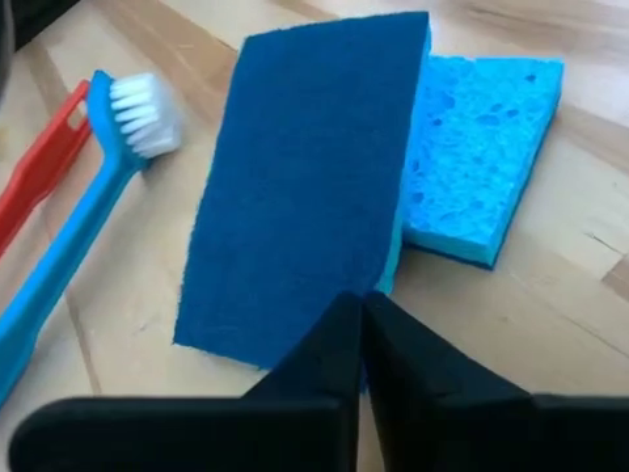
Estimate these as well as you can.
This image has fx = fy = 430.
(1) I want the depth gap: how far behind the spot at pixel [452, 194] is the spot at pixel [442, 26]? [centimetres]
Solution: 6.0 centimeters.
(2) Checking: how far is the spot at pixel [131, 376] from the spot at pixel [452, 194]? [centimetres]
Solution: 11.8 centimeters.
(3) Distance of the spot at pixel [489, 331] from the lens? [centimetres]
Solution: 10.1 centimeters.
(4) I need to know if the spot at pixel [489, 60] is closer than 5.2 centimeters to the camera. Write 1 for yes and 0 for no.
Solution: 0
(5) Which one is less deep in the scene, the spot at pixel [131, 376] or the spot at pixel [451, 314]?
Solution: The spot at pixel [451, 314].
(6) Please compute the straight-line distance between the spot at pixel [451, 314] and the spot at pixel [442, 26]. [centimetres]
Solution: 12.1 centimeters.
(7) In the actual world, the spot at pixel [489, 331] is how far from the spot at pixel [416, 106]? [centimetres]
Solution: 6.3 centimeters.
(8) What depth does the camera see the spot at pixel [416, 106] at? [centimetres]
Solution: 11.7 centimeters.
